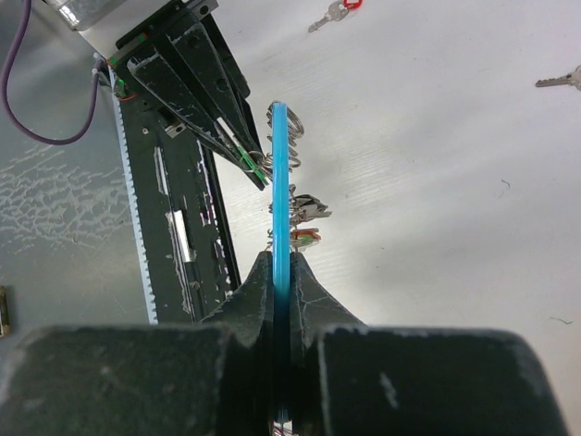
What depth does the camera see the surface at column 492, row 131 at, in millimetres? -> 368 millimetres
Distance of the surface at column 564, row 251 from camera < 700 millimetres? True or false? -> true
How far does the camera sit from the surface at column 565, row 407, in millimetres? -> 320 millimetres
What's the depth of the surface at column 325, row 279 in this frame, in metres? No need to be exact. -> 0.40 metres
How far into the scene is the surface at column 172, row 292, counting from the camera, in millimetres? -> 463 millimetres
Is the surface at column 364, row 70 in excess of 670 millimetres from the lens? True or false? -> false
